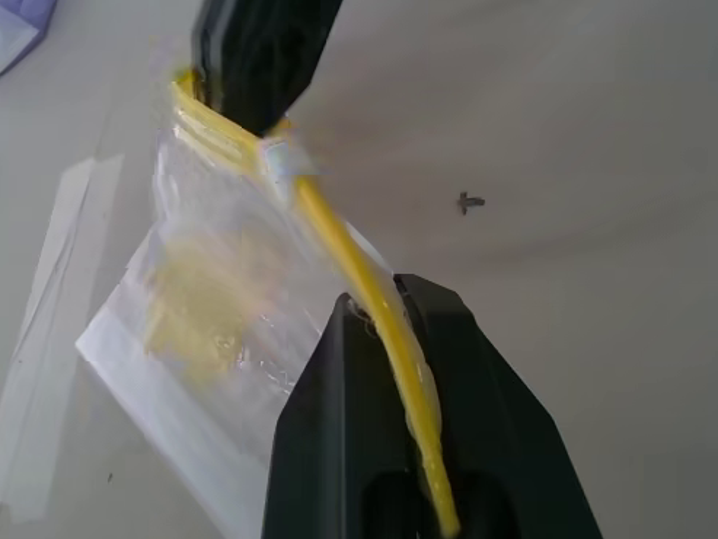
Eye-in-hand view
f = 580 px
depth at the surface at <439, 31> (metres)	0.196
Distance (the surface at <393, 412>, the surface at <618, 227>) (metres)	0.097
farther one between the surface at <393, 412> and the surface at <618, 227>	surface at <618, 227>
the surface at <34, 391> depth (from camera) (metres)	0.257
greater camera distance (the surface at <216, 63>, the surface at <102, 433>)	surface at <102, 433>
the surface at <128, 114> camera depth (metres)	0.308
